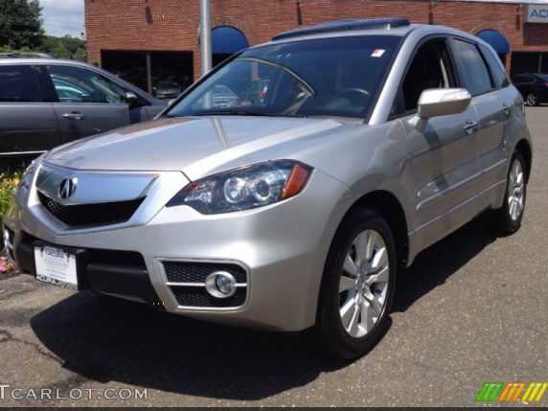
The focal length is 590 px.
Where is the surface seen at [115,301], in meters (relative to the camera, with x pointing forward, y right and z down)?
(3.85, -1.03, 0.63)

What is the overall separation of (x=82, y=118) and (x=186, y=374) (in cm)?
440

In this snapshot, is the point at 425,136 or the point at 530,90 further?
the point at 530,90

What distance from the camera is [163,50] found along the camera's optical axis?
85.5 ft

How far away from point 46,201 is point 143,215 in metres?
0.76

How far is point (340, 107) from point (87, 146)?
4.79 feet

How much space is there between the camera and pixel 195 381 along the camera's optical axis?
117 inches

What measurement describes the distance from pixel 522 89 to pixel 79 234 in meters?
28.3

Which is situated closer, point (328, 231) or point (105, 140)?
point (328, 231)

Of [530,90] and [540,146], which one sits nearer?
[540,146]

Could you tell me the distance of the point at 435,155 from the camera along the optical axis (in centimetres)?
368

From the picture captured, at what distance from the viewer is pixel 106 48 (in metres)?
25.1

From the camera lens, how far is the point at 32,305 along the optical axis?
4076 millimetres

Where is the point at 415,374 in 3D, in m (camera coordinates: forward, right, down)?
(2.99, 0.71, 0.85)

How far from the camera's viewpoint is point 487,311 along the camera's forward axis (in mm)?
3714

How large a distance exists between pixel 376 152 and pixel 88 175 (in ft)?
4.79

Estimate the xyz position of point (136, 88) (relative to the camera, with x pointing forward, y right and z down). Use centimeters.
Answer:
(740, -173, -147)

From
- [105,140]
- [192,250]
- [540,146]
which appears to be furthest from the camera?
[540,146]

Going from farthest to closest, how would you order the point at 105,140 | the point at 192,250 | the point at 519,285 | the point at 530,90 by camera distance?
the point at 530,90
the point at 519,285
the point at 105,140
the point at 192,250

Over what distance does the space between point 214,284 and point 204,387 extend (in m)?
0.68

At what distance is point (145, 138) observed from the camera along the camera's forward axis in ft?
10.5

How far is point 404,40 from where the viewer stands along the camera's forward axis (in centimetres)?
371
